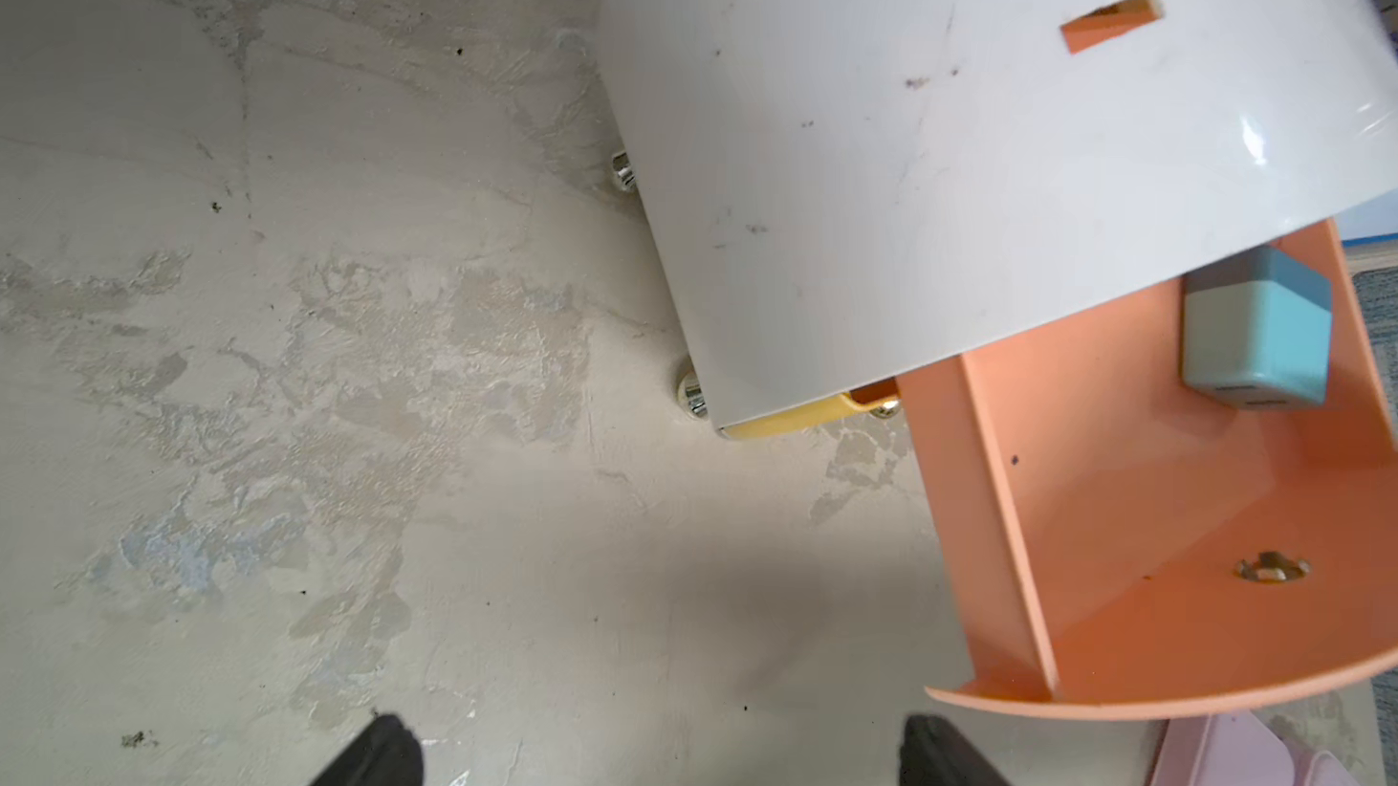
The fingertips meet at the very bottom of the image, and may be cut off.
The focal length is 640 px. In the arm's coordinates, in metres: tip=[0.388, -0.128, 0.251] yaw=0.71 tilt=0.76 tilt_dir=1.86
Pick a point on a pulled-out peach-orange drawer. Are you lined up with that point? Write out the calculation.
Pulled-out peach-orange drawer: pixel (1107, 490)
Going straight down, the gripper lands at: (488, 600)
Offset right in the picture ≈ 0.178 m
Offset up in the picture ≈ 0.042 m
Picture right, in the arm's axes = (cos(yaw), sin(yaw)) = (cos(0.71), sin(0.71)) = (0.758, 0.652)
Picture up, in the arm's axes = (-sin(yaw), cos(yaw)) = (-0.652, 0.758)
Move = offset right · picture right + offset up · picture up = 0.178 · (0.758, 0.652) + 0.042 · (-0.652, 0.758) = (0.108, 0.148) m
New position = tip + move = (0.388, -0.128) + (0.108, 0.148) = (0.496, 0.020) m
Distance to move = √(0.108² + 0.148²) = 0.183 m
Lined up (within 0.02 m)? 0.183 ≥ 0.02, so no
